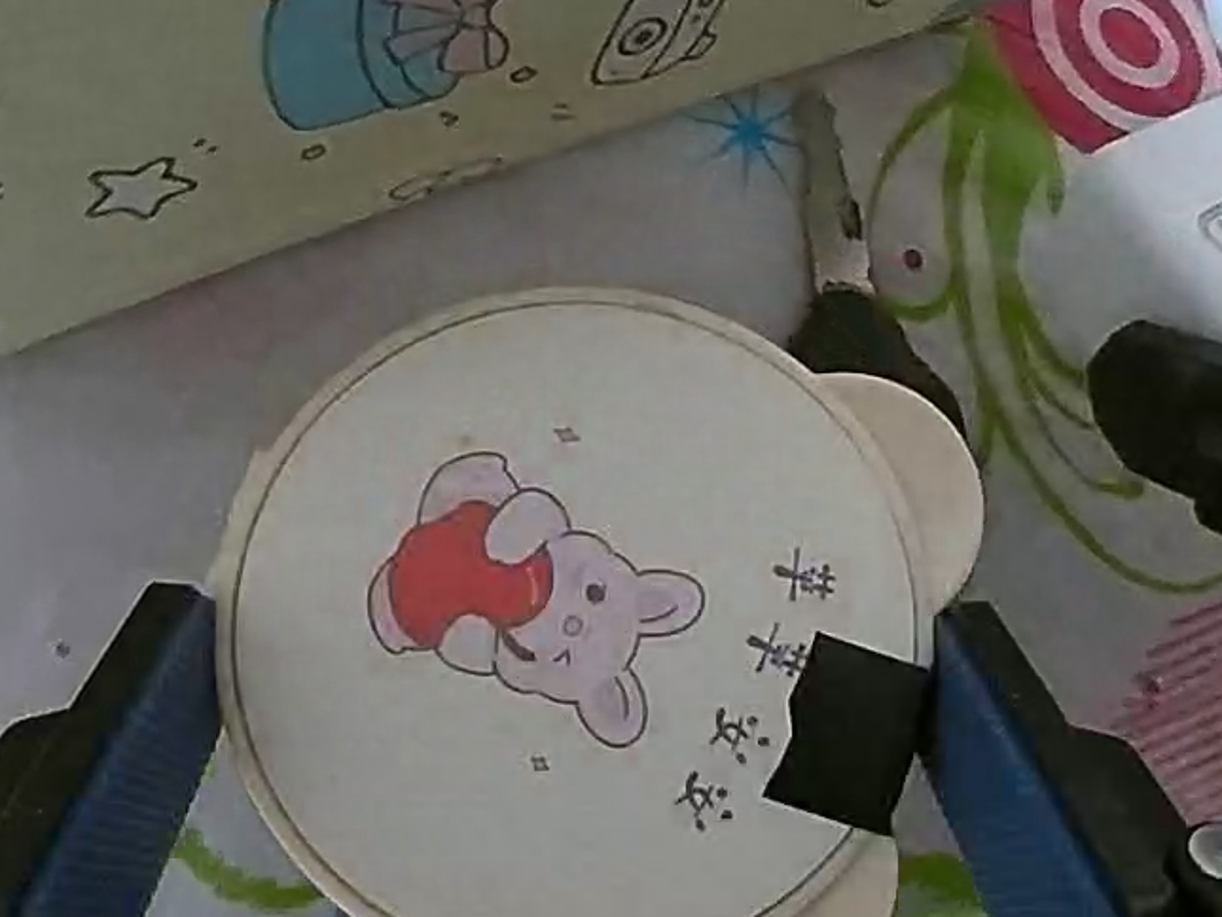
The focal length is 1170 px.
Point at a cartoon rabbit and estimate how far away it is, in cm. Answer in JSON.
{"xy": [491, 582], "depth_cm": 11.6}
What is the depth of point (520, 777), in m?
0.108
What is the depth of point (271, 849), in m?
0.137
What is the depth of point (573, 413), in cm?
12.3
